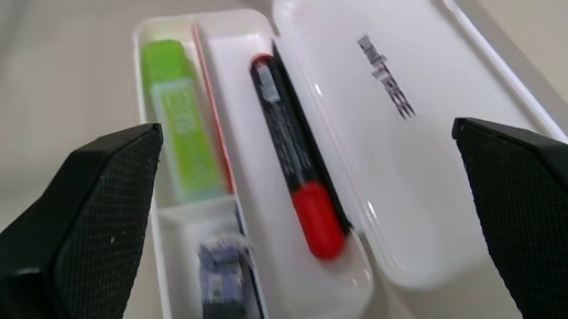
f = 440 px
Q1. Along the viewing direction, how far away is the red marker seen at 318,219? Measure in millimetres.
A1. 194 mm.

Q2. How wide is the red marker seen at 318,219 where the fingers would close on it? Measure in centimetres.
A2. 1.5 cm.

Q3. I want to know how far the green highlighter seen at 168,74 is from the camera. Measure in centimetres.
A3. 24.6 cm.

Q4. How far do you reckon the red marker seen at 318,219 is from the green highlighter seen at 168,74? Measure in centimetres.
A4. 11.8 cm.

